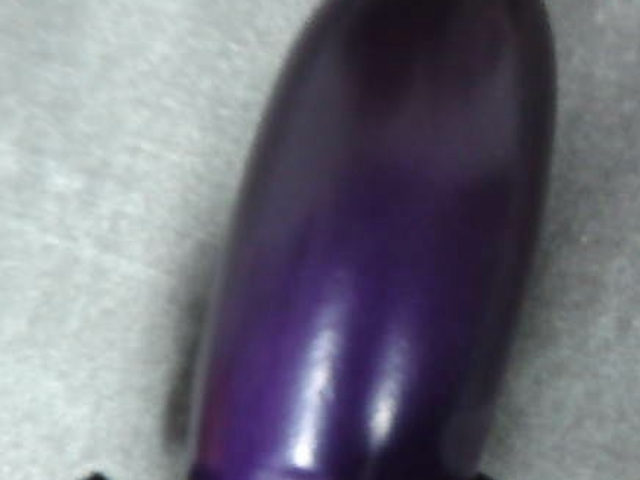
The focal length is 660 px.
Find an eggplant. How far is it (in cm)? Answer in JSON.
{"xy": [373, 350], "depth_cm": 8.1}
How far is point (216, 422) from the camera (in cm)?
9.0
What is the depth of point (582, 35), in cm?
11.6
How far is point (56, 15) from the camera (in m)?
0.130
